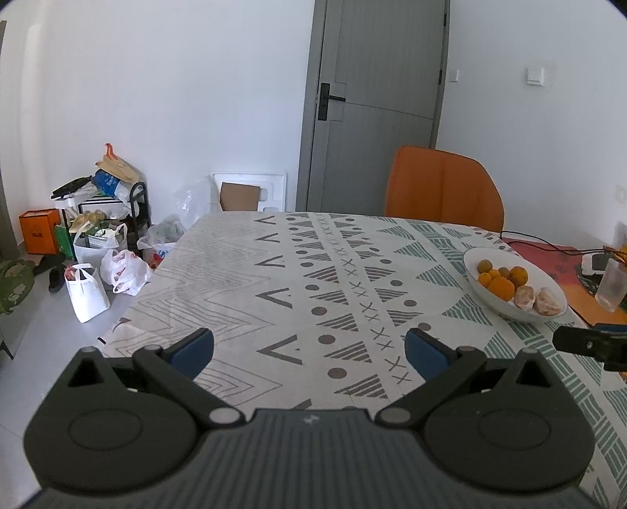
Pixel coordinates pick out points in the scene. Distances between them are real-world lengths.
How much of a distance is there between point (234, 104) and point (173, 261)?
4.746 ft

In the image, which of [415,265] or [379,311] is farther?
[415,265]

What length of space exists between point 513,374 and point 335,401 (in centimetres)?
19.5

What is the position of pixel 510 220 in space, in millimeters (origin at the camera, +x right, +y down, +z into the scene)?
(911, -194, 1107)

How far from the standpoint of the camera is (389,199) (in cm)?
81.3

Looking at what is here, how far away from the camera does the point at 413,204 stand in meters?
0.848

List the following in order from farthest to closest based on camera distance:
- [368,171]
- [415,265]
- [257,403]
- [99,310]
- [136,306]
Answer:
[368,171] > [99,310] > [415,265] > [136,306] > [257,403]

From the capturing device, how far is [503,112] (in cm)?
105.1

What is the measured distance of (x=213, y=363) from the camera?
0.260 meters

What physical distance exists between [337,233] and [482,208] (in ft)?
2.143

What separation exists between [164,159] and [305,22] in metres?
1.200

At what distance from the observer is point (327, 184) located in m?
1.796

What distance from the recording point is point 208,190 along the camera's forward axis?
5.124 ft

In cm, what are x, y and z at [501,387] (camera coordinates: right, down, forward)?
(5.1, 3.4, 6.2)

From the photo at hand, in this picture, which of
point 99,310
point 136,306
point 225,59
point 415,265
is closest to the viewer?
point 136,306

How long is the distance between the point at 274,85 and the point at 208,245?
1417mm

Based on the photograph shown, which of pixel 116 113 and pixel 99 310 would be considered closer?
pixel 99 310

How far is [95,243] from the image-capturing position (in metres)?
1.331

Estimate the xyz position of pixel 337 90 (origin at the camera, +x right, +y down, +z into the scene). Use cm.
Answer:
(15.1, -102.0, 151.6)

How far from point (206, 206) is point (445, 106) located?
5.316 feet

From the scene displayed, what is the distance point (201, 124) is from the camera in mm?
1526

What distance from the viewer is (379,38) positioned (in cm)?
135.8

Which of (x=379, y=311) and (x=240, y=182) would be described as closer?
(x=379, y=311)
